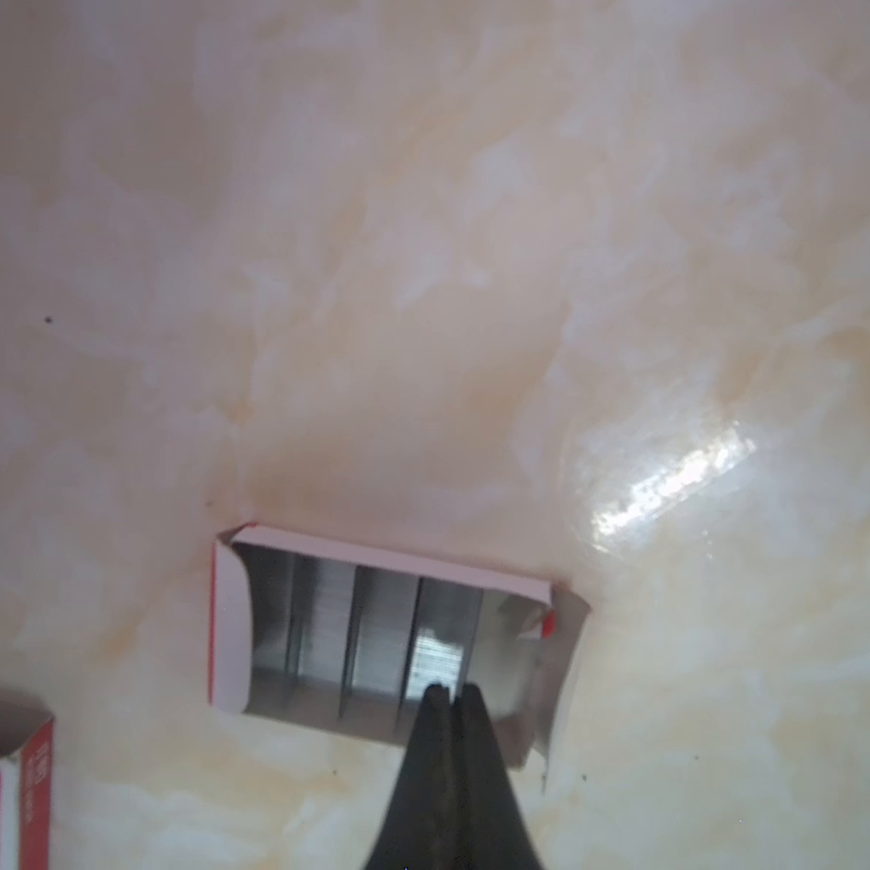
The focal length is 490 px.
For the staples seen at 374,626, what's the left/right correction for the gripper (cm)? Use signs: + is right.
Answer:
-1.5
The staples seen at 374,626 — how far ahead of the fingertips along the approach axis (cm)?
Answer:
1.7
